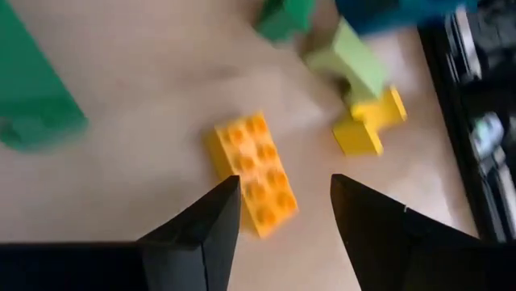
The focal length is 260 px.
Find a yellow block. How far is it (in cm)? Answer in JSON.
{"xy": [240, 144], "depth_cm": 13.8}
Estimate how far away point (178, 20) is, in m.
0.149
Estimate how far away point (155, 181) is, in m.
0.133
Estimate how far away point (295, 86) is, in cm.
19.4
